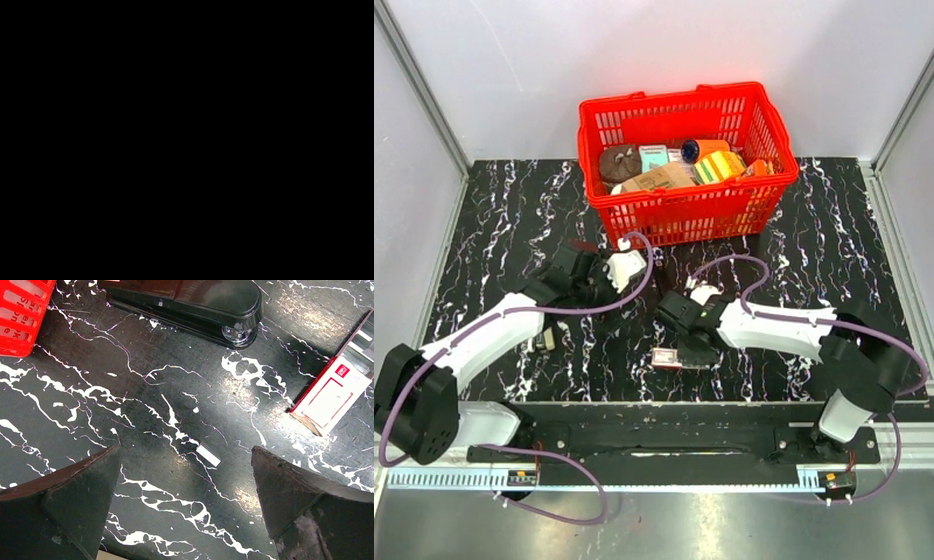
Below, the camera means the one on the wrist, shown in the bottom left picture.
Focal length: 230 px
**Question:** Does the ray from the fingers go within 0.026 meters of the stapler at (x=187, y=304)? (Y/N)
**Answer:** N

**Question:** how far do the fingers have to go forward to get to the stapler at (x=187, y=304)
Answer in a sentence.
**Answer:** The approach-axis offset between the TCP and the stapler at (x=187, y=304) is 9.6 centimeters.

